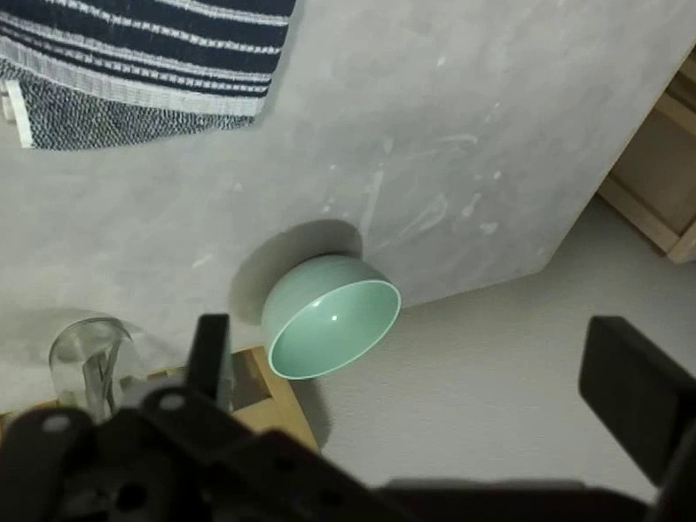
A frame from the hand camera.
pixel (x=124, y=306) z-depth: 601 mm
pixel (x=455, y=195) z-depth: 729 mm
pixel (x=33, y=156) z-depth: 438 mm
